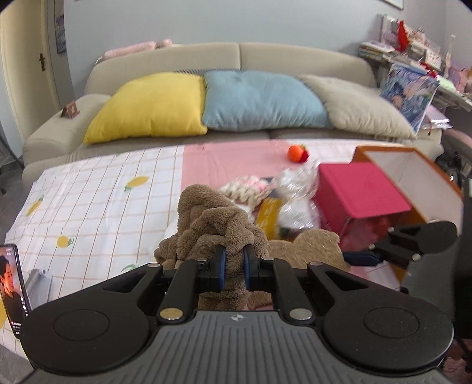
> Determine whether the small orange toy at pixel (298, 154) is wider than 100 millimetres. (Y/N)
N
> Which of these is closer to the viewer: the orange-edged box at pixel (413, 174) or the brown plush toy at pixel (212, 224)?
brown plush toy
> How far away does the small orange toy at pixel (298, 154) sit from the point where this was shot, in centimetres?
51.3
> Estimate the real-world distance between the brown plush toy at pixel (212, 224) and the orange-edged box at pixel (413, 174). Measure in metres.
0.530
